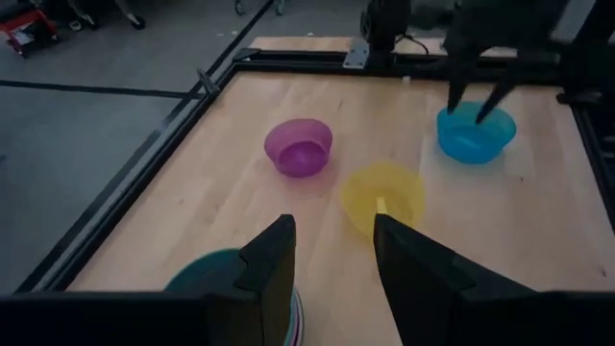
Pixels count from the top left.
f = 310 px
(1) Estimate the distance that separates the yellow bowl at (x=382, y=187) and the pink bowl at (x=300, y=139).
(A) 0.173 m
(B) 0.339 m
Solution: (A)
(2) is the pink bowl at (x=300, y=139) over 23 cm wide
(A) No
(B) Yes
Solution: (A)
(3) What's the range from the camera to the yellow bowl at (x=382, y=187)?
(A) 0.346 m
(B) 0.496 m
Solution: (B)
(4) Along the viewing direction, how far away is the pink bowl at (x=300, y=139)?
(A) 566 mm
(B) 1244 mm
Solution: (A)
